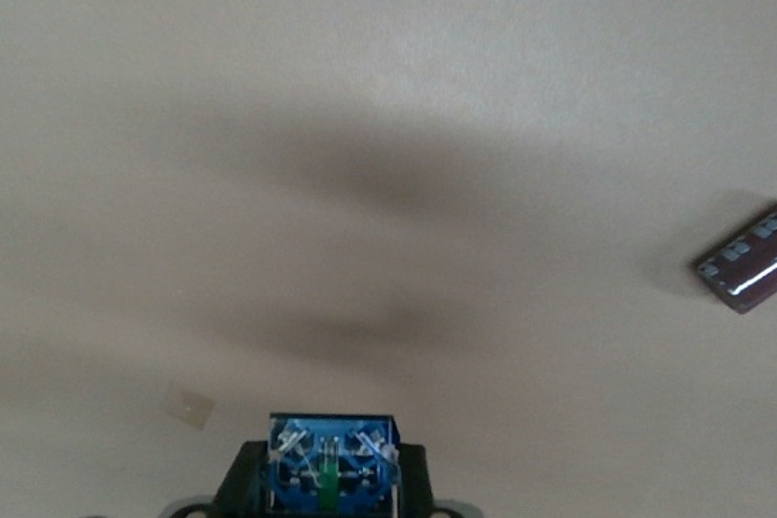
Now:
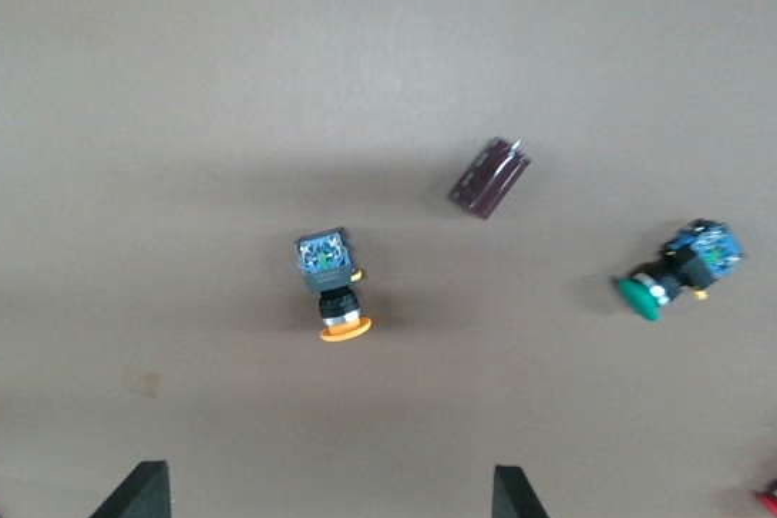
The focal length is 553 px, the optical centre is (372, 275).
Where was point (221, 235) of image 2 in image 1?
[348, 242]
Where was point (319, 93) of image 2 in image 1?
[548, 75]
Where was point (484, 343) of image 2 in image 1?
[665, 465]
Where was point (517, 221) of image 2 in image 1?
[771, 319]
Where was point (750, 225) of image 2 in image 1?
out of view
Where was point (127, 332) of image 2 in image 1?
[186, 338]
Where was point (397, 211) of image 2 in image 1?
[606, 266]
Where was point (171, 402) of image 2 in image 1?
[222, 439]
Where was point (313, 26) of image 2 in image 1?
out of view
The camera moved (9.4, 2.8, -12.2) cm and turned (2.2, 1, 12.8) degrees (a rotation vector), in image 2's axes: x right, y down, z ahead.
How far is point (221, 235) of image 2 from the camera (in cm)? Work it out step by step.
Same point in image 1: (348, 242)
Lens distortion: small
With the camera's turn undone = (348, 242) rotated by (-2.2, -1, -12.8) degrees = (334, 270)
Parallax in x = 334 − 221 = 113 px
Pixels from centre = 334 − 372 = -38 px
Depth = (focal length × move right − pixels from centre × move ahead) / parallax = (553 × 9.4 − (-38) × (-12.2)) / 113 = (5198.2 − 463.6) / 113 = 4734.6 / 113 = 41.9 cm
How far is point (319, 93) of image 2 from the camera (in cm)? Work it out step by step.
Same point in image 1: (548, 75)
Lens distortion: small
With the camera's turn undone = (548, 75) rotated by (-2.2, -1, -12.8) degrees = (490, 67)
Parallax in x = 490 − 319 = 171 px
Pixels from centre = 490 − 372 = 118 px
Depth = (focal length × move right − pixels from centre × move ahead) / parallax = (553 × 9.4 − 118 × (-12.2)) / 171 = (5198.2 − (-1439.6)) / 171 = 6637.8 / 171 = 38.8 cm
